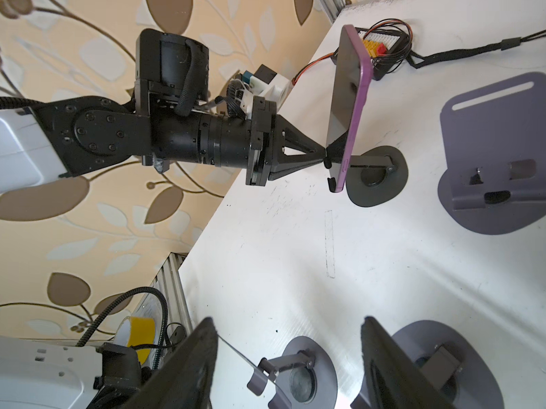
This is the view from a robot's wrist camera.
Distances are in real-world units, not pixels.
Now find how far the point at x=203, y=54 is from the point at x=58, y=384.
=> 373 mm
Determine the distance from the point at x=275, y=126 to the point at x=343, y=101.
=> 96 mm
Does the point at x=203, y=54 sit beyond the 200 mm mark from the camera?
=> yes
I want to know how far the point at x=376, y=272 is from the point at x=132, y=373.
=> 362 mm
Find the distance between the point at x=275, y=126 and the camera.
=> 270 mm
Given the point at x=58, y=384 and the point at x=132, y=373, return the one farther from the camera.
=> the point at x=132, y=373
